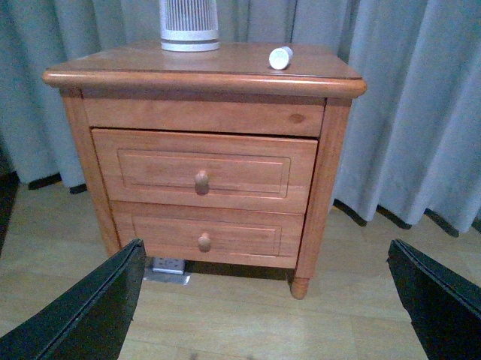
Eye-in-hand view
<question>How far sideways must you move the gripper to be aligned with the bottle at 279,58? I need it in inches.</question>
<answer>Around 2 in to the right.</answer>
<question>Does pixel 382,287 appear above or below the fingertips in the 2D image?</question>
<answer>In the 2D image, pixel 382,287 is below the fingertips.</answer>
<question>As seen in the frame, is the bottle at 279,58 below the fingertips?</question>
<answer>No.</answer>
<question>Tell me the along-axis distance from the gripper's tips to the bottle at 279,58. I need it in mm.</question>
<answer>397 mm ahead.</answer>
